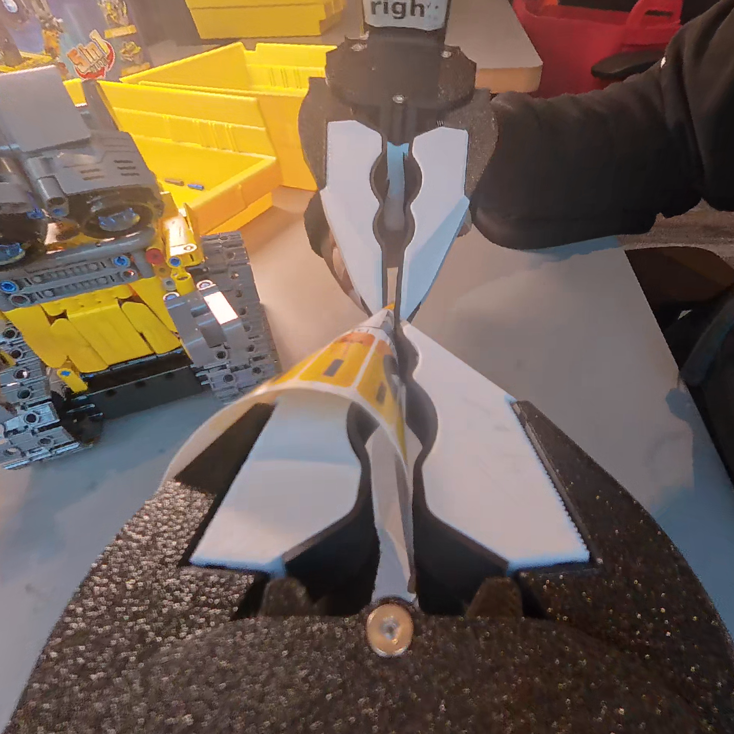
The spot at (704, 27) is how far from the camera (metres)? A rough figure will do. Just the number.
0.27
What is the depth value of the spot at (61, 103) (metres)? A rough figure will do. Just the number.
0.17
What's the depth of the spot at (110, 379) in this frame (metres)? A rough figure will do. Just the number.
0.26
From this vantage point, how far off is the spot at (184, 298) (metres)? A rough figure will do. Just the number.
0.20
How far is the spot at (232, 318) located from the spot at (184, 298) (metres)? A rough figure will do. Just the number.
0.03
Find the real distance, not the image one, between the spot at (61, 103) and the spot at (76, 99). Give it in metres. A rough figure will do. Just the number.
0.47
